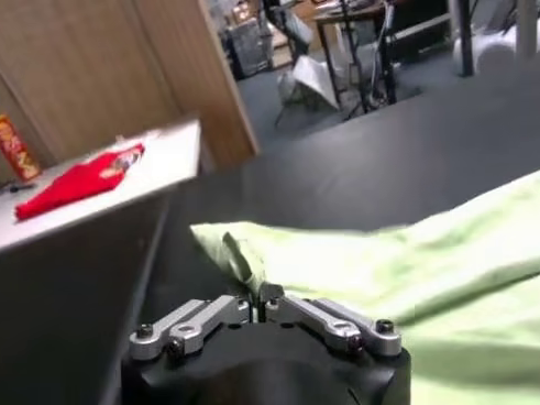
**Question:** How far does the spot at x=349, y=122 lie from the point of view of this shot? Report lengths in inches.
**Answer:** 23.1

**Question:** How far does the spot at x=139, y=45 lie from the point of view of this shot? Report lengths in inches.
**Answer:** 48.7

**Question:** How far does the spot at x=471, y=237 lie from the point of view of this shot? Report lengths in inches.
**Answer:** 11.4

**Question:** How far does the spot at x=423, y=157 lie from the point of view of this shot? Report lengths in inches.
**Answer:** 16.9

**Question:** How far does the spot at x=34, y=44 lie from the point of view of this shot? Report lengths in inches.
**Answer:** 43.8

